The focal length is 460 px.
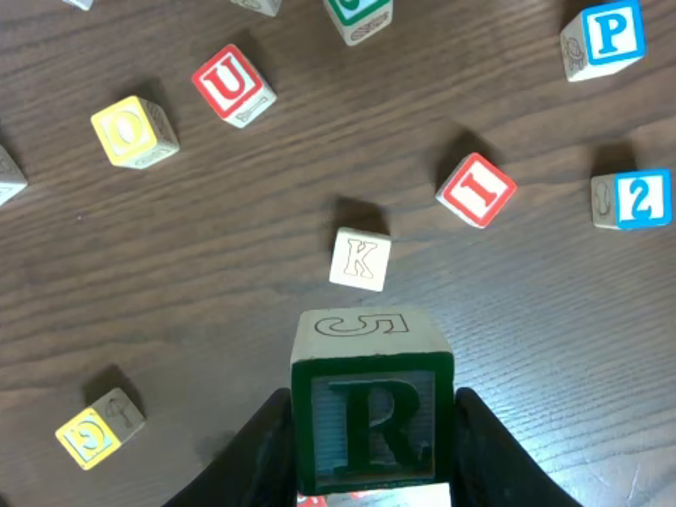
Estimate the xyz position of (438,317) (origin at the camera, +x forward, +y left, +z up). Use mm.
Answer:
(281, -63, -40)

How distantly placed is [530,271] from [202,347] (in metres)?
0.211

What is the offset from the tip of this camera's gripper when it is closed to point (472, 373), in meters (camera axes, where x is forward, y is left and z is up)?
(0.188, -0.080, -0.042)

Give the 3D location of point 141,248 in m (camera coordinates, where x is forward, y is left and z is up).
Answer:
(0.295, 0.123, 0.003)

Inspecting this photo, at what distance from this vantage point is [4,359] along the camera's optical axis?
314mm

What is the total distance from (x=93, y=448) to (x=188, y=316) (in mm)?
94

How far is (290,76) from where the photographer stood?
274 mm

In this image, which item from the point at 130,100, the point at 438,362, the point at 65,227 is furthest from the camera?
the point at 65,227

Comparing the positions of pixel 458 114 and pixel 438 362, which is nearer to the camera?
pixel 438 362

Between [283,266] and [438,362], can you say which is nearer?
[438,362]

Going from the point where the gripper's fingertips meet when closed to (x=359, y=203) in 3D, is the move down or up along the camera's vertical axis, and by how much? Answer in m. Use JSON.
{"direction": "up", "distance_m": 0.064}

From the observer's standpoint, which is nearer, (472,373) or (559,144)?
(559,144)

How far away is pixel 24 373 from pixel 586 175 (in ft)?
1.247

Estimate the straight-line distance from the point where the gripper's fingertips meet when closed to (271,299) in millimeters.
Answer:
201

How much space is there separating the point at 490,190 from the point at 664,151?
0.114 m

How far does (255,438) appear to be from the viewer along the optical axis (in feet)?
0.244

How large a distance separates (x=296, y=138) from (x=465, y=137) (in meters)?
0.101

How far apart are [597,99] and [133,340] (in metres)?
0.322

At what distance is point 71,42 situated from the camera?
0.939 feet

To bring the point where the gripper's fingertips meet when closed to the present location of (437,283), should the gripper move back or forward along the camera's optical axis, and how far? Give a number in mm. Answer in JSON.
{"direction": "forward", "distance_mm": 184}

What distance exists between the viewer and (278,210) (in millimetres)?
284

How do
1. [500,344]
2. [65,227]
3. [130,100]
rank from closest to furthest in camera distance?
[130,100], [500,344], [65,227]

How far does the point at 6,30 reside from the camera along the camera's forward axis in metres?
0.289

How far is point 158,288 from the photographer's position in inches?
11.70

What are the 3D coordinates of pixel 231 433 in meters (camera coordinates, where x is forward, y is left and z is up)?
(0.304, 0.069, -0.118)

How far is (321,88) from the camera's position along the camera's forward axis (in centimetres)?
27.2

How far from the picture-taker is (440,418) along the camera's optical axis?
0.080 meters
